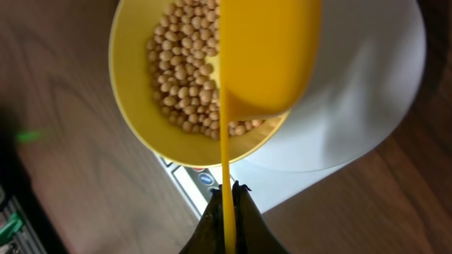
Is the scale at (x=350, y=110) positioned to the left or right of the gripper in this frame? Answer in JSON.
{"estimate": "right"}
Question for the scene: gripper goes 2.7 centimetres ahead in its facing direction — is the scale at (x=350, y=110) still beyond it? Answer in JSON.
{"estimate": true}
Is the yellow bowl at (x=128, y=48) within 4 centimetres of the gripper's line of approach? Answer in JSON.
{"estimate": false}
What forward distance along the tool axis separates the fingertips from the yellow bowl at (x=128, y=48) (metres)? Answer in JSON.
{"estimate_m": 0.085}
